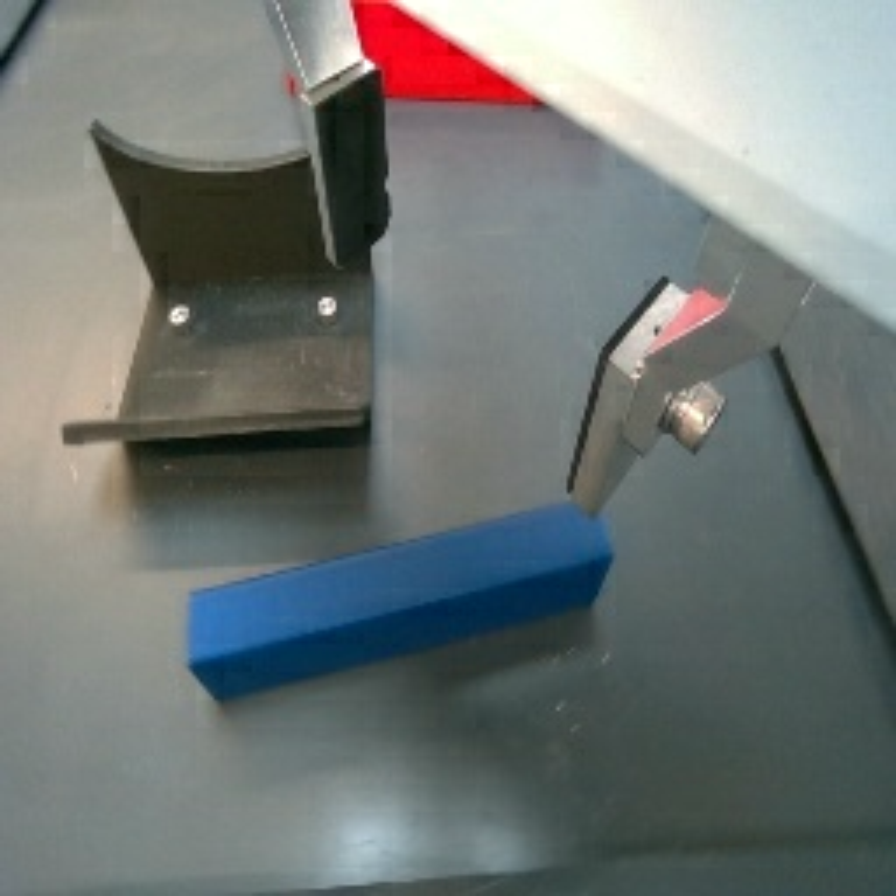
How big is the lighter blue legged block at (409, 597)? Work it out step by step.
Actual size ≈ 14.8 cm
Edges: (190, 650), (612, 548)
Apparent size = sqrt((612 - 190)^2 + (650 - 548)^2) = 434 px
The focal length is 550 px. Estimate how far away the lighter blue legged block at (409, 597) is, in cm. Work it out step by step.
Depth = focal length * actual size / apparent size = 550 * 14.8 / 434 = 18.8 cm
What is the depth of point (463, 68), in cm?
37.4
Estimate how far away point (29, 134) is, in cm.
37.2
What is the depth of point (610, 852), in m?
0.184
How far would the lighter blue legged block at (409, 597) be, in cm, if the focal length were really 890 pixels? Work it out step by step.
Depth = focal length * actual size / apparent size = 890 * 14.8 / 434 = 30.4 cm
